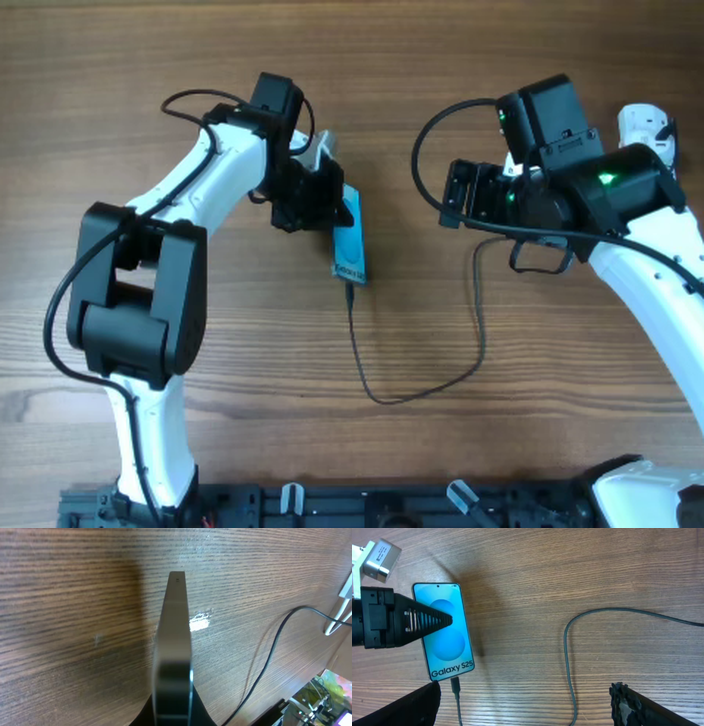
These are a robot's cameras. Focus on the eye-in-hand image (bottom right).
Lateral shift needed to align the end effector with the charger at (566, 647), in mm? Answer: Right: 61 mm
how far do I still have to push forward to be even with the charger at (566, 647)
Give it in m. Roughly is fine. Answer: 0.17 m
